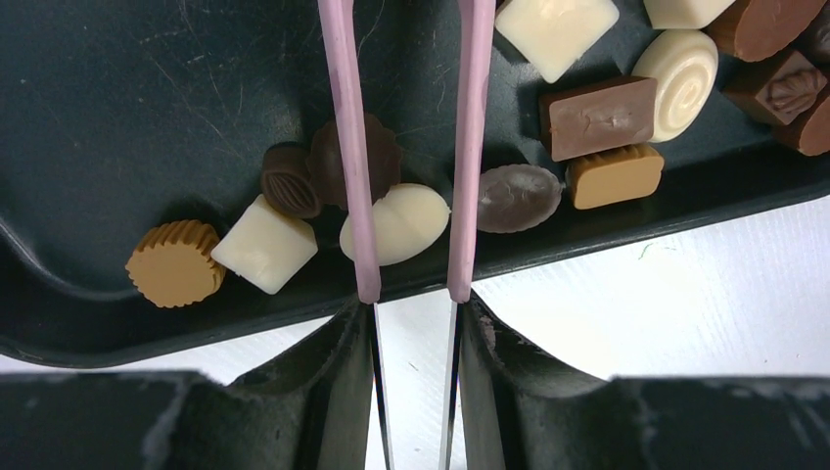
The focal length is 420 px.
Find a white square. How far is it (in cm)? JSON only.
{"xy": [266, 247], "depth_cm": 14.4}
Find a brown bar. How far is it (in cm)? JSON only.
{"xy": [595, 117], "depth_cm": 13.8}
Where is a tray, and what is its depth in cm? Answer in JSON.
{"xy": [157, 88], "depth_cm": 13.0}
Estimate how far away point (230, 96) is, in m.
0.13
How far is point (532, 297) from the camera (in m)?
0.20
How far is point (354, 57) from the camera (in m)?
0.10
